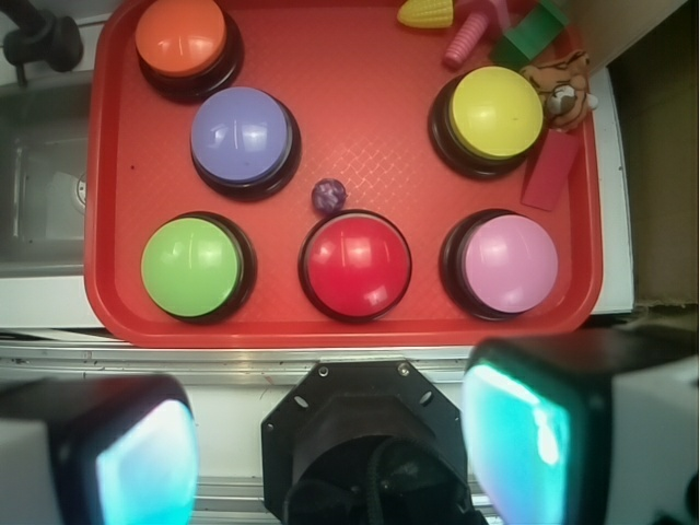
i need the depth for point (148, 31)
Report lengths in meters. Digits only.
=> 0.257
Q: distance between point (496, 73) and point (82, 125) (meters)? Digits only.
=> 0.341
What's the z-distance of point (82, 125) from the camera (meters)? Digits only.
=> 0.296
Camera-to-point (496, 73) range (meters)? Digits only.
=> 0.259
What is the distance between the camera and point (399, 112) (meters)? Digits only.
=> 0.289
Depth reading at point (363, 65) (meters)? Digits only.
=> 0.290
